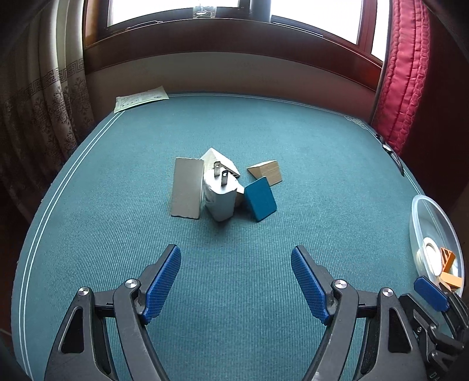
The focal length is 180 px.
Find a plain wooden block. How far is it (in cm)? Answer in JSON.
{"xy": [269, 170], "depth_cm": 21.4}
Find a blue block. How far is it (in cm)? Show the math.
Pixel: (259, 199)
Edge pixels: (252, 182), (269, 215)
Size in pixels = √((269 - 252)² + (215 - 182)²) = 37 px
Physical size ≈ 3.8 cm
Depth = focal length · physical size / size in pixels = 180 · 3.8 / 37 = 18.5 cm
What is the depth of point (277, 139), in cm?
29.2
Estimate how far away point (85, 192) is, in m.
0.18
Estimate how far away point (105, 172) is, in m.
0.21
